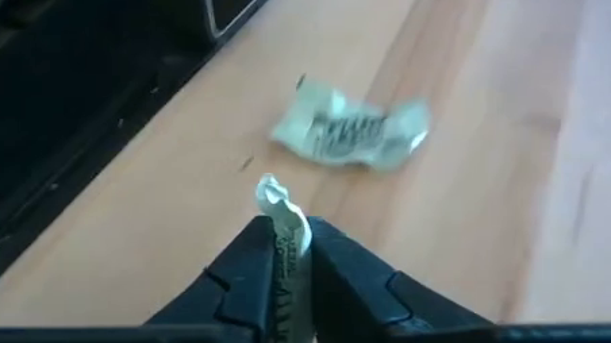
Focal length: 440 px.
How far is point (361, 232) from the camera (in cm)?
14.4
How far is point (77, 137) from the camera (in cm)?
16.3
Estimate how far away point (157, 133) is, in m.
0.17
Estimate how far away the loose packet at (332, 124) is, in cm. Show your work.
Actual size ≈ 5.2 cm
Opposite edges: (282, 115), (423, 141)
Apparent size = √((423 - 282)² + (141 - 115)²) = 143 px
Distance = focal length × actual size / apparent size = 440 × 5.2 / 143 = 16.0 cm
